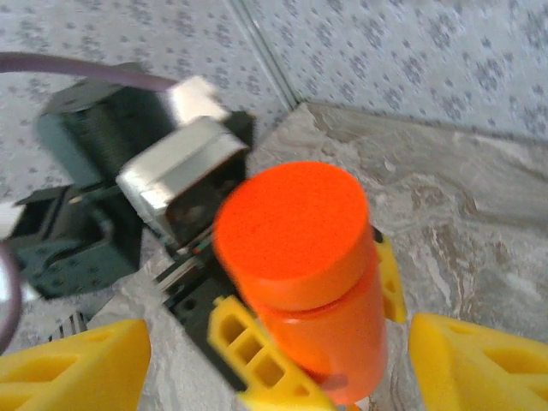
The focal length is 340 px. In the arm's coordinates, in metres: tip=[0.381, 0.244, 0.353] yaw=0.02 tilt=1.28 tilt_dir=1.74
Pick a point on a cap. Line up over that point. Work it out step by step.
Cap: at (290, 222)
Going straight down, the gripper lands at: (360, 404)
Error right in the image ≈ 0.011 m, after correcting for the viewing angle (in raw pixels, the point is left of the landing spot)
Error up in the image ≈ 0.025 m
Image right, in the arm's axes = (cos(yaw), sin(yaw)) = (cos(0.02), sin(0.02)) = (1.000, 0.020)
Image up, in the arm's axes = (-sin(yaw), cos(yaw)) = (-0.020, 1.000)
Move = error right × image right + error up × image up = 0.011 × (1.000, 0.020) + 0.025 × (-0.020, 1.000) = (0.010, 0.025) m
New position = tip + move = (0.381, 0.244) + (0.010, 0.025) = (0.391, 0.269) m
Length of the move = √(0.010² + 0.025²) = 0.027 m
Lined up already (within 0.02 m)? 0.027 ≥ 0.02, so no
